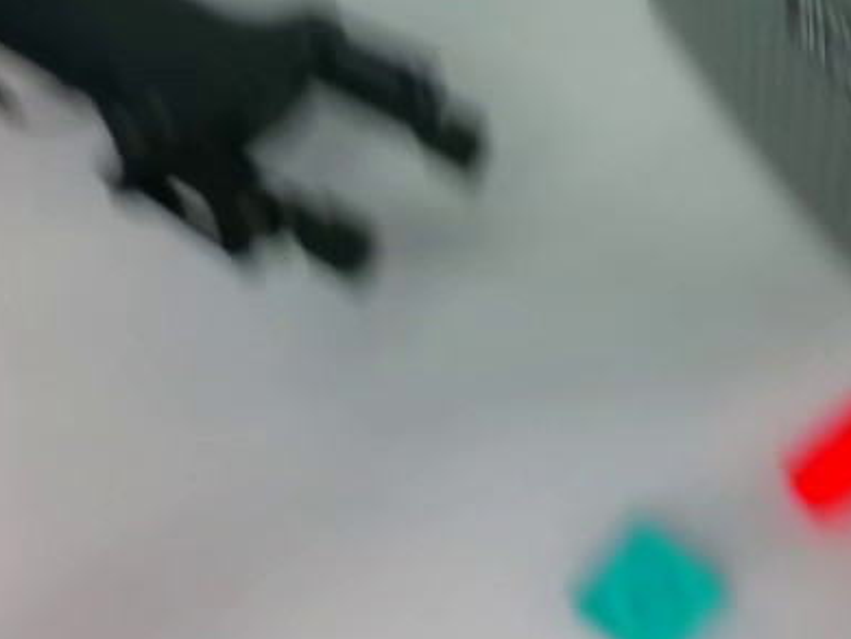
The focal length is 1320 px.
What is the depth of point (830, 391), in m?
0.380
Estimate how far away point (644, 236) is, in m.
0.421
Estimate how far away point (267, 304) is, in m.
0.425
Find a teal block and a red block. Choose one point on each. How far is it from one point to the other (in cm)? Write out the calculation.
Teal block: pixel (653, 594), depth ≈ 34.9 cm
Red block: pixel (847, 456), depth ≈ 36.4 cm
Difference across the image ≈ 6.4 cm
Depth difference = 36.4 - 34.9 = 1.5 cm
Straight-line distance = sqrt(difference across the image^2 + depth difference^2) = sqrt(6.4^2 + 1.5^2) = 6.6 cm
